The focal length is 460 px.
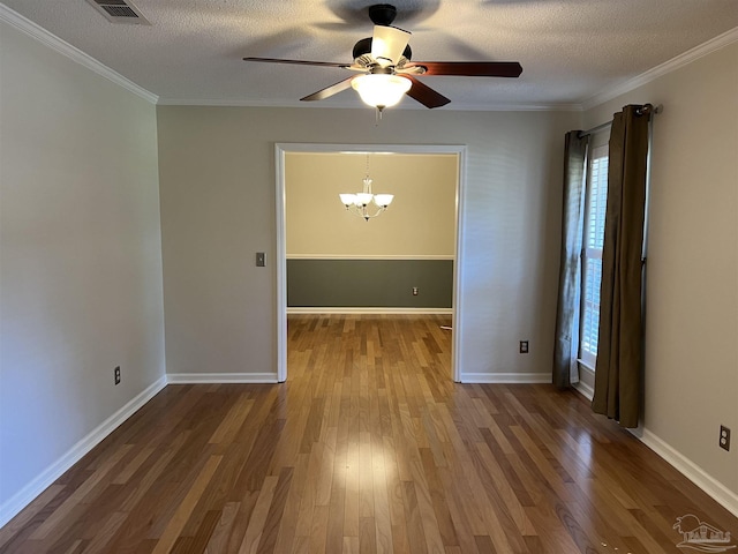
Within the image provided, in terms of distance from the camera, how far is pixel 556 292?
4.01 meters

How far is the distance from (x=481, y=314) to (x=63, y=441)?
123 inches

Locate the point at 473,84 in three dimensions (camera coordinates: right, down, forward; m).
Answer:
(0.73, -1.33, 3.21)

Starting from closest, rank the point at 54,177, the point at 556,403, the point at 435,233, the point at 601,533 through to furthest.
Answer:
the point at 601,533 → the point at 54,177 → the point at 556,403 → the point at 435,233

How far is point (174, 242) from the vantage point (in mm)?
3877

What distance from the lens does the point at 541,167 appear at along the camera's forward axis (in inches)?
153

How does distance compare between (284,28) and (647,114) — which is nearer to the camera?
(284,28)

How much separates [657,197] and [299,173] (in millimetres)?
5053

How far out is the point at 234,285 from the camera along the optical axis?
3943 mm

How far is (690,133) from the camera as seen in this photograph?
8.37 feet

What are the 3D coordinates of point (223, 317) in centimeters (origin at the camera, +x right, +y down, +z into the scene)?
(-126, 35, 398)

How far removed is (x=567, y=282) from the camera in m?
3.76

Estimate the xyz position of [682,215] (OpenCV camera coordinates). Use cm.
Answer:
(177, -35, 261)

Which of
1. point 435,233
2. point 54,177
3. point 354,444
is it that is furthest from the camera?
point 435,233

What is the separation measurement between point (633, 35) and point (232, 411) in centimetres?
341

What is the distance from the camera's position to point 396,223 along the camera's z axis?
696cm

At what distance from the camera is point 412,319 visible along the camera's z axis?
266 inches

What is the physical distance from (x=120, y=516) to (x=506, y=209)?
339cm

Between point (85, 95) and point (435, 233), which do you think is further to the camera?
point (435, 233)

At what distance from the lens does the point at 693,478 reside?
2.50 m

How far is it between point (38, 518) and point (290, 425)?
1.44 m

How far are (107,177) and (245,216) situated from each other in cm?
110

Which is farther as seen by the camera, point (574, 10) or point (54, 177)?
point (54, 177)
